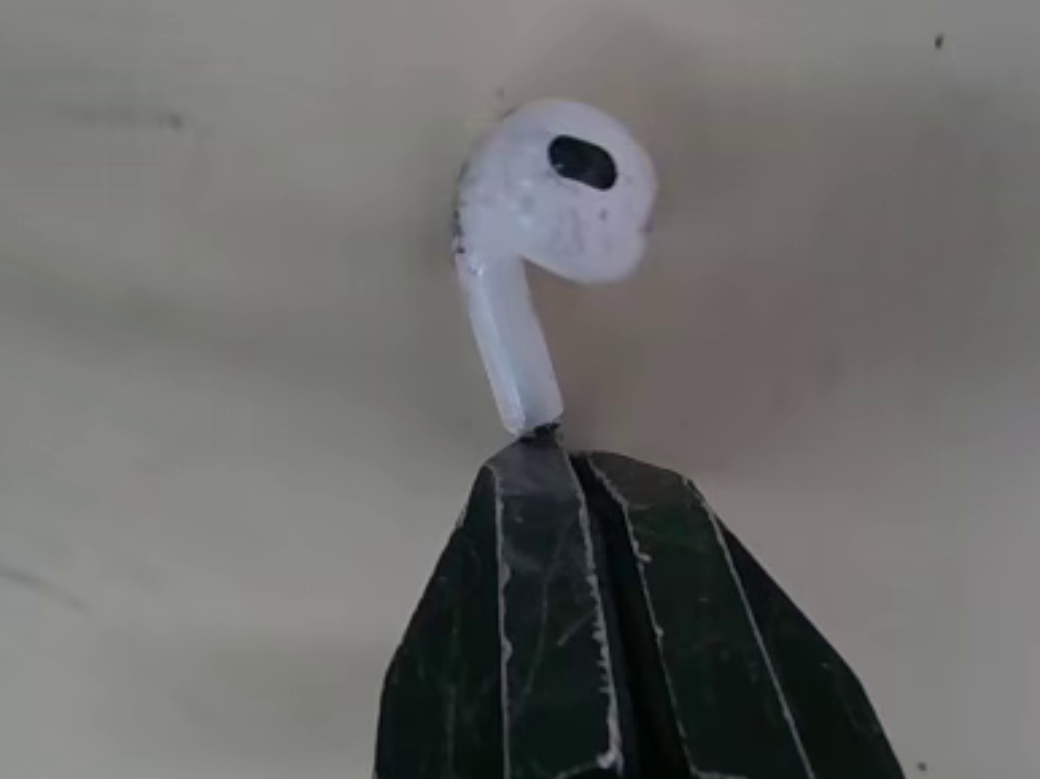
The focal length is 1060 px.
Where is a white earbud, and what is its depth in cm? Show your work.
Location: (553, 192)
Edges: (481, 354), (603, 113)
Span in pixels = √((603 − 481)² + (354 − 113)²) = 270 px
Physical span ≈ 2.4 cm
Distance = focal length × physical span / span in pixels = 1060 × 2.4 / 270 = 9.4 cm
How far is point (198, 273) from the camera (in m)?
0.098
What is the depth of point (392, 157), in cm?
9.4
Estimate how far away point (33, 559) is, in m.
0.108
